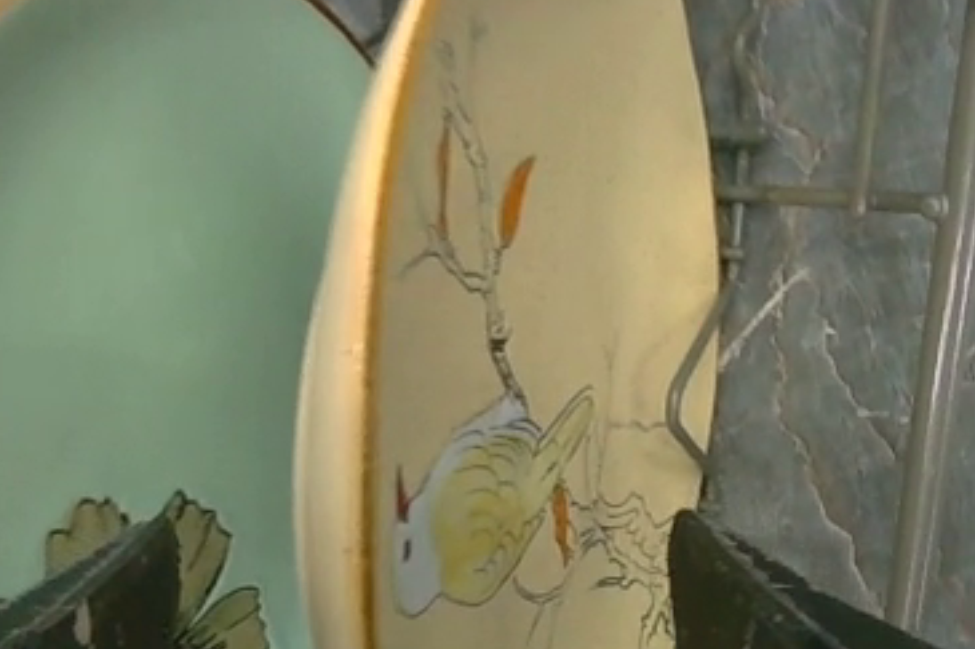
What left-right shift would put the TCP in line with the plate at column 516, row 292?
1.7 cm to the right
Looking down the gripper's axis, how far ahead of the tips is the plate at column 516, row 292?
5.9 cm
